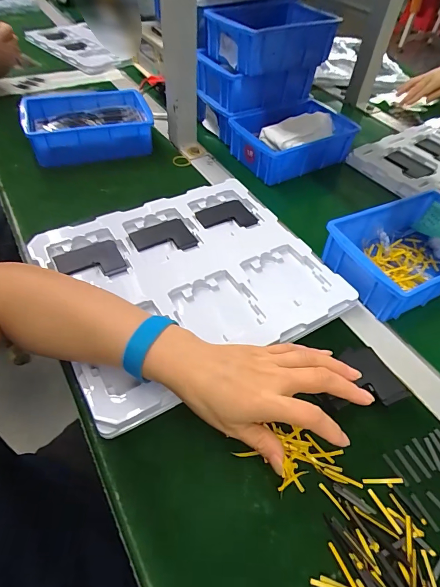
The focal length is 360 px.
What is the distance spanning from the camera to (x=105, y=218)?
0.478m

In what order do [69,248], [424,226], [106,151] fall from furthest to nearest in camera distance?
[106,151]
[424,226]
[69,248]

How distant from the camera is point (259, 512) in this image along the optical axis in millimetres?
293

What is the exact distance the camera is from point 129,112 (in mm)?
627

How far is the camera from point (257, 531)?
285mm

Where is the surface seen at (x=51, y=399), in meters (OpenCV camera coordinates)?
(-0.550, 0.344, 1.159)

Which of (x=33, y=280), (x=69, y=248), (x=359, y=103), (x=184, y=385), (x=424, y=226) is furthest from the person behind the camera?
(x=359, y=103)

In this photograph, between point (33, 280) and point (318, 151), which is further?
point (318, 151)

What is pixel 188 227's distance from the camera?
49.6cm

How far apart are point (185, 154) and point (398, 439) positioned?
53.1 centimetres

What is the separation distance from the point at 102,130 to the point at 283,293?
15.23 inches

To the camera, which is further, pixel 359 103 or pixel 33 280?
pixel 359 103

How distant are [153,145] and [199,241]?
0.790 ft

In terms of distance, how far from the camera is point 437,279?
400mm

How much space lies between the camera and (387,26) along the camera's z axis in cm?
69.1

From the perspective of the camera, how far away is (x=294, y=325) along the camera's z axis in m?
0.393

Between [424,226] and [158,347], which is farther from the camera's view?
[424,226]

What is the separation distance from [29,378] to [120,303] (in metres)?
0.994

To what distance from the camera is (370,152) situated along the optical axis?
65.5 centimetres

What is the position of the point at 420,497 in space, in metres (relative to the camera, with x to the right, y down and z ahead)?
(0.174, 0.177, 0.309)

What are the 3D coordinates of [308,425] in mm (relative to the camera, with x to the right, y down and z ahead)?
(69, 104, 280)

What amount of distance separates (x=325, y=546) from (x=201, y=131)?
682 millimetres

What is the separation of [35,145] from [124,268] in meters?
0.280
